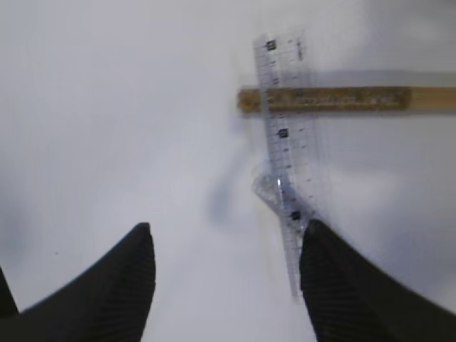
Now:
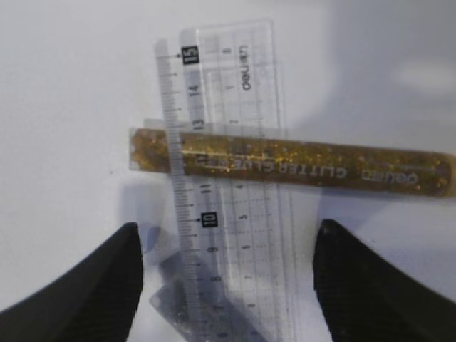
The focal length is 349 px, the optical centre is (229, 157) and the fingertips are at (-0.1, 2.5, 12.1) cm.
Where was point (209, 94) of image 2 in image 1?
[281, 64]
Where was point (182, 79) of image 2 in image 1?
[267, 58]
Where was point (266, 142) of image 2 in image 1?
[313, 88]
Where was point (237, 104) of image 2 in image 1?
[296, 68]
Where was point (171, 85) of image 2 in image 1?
[261, 62]
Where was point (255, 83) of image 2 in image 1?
[305, 56]
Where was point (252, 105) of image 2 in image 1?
[304, 67]
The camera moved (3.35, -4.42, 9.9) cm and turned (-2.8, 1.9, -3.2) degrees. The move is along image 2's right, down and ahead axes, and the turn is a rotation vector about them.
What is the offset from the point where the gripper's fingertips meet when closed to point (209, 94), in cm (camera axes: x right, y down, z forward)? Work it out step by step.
Same point in image 1: (281, 64)
Lens distortion: small
With the camera's turn undone = (281, 64) rotated by (2.8, -1.9, 3.2) degrees = (276, 49)
Parallax in x = 276 - 209 = 67 px
Pixels from centre = 276 - 229 = 47 px
Depth = (focal length * move right - pixels from centre * move ahead) / parallax = (349 * 3.35 - 47 * 9.9) / 67 = (1169.15 - 465.3) / 67 = 703.85 / 67 = 10.5 cm
Right of the camera = (x - centre x) * depth / focal length = (209 - 229) * 10.5 / 349 = -0.6 cm
Down from the camera = (y - centre y) * depth / focal length = (94 - 157) * 10.5 / 349 = -1.9 cm
From the fingertips = (right, down, depth) - fingertips = (-0.6, -1.9, 10.5) - (-0.1, 2.5, 12.1) = (-0.5, -4.4, -1.6) cm
Is that point where the fingertips would close? no
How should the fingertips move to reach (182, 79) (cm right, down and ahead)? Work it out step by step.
Same point in image 1: (267, 58)
Lens distortion: small
With the camera's turn undone = (267, 58) rotated by (2.8, -1.9, 3.2) degrees = (262, 42)
Parallax in x = 262 - 182 = 80 px
Pixels from centre = 262 - 229 = 33 px
Depth = (focal length * move right - pixels from centre * move ahead) / parallax = (349 * 3.35 - 33 * 9.9) / 80 = (1169.15 - 326.7) / 80 = 842.45 / 80 = 10.5 cm
Right of the camera = (x - centre x) * depth / focal length = (182 - 229) * 10.5 / 349 = -1.4 cm
Down from the camera = (y - centre y) * depth / focal length = (79 - 157) * 10.5 / 349 = -2.3 cm
From the fingertips = (right, down, depth) - fingertips = (-1.4, -2.3, 10.5) - (-0.1, 2.5, 12.1) = (-1.3, -4.8, -1.6) cm
Is that point where the fingertips would close? no
